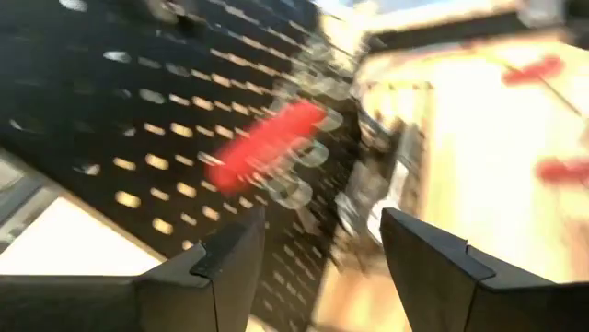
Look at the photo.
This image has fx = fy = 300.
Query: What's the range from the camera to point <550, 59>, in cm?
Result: Around 44.6cm
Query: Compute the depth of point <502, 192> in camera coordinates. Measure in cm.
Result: Around 34.6cm
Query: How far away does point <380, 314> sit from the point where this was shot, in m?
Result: Around 0.313m
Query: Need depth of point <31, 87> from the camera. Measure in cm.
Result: Around 12.2cm
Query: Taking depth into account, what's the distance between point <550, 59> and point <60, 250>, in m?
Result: Around 0.979m
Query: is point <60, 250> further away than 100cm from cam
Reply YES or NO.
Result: NO
